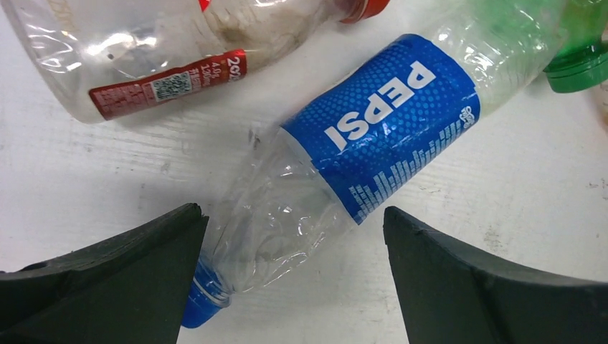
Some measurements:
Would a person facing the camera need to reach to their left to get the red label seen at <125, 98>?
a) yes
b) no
b
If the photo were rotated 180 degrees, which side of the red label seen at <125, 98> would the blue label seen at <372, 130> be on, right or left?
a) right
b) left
b
